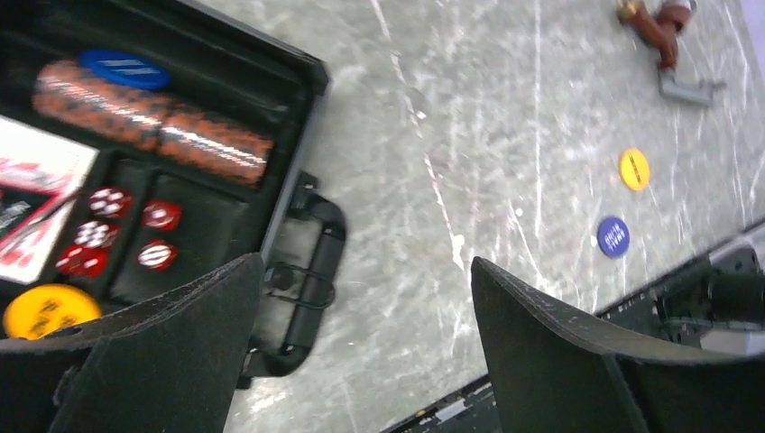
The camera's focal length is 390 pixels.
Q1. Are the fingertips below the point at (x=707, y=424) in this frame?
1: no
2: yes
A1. 1

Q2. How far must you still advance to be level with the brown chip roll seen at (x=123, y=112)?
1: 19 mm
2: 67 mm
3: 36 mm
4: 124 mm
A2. 4

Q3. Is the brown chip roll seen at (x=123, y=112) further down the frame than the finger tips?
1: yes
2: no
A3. 2

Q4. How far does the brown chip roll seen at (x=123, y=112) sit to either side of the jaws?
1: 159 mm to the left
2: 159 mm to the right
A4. 1

